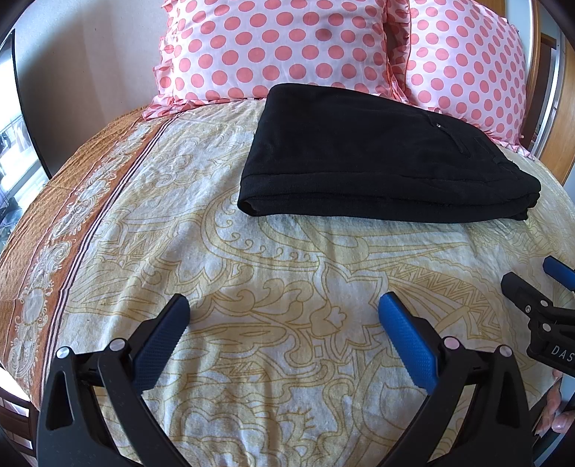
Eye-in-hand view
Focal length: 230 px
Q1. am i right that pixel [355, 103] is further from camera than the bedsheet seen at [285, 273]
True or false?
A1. True

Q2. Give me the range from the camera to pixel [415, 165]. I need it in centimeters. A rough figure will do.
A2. Roughly 17 centimeters

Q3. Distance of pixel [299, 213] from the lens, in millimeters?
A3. Roughly 151 millimeters

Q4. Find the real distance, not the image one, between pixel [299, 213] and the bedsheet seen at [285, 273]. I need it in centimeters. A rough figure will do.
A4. Roughly 4 centimeters

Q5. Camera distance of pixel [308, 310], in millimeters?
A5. Roughly 114 millimeters

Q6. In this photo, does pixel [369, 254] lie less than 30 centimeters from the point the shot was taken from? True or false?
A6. True

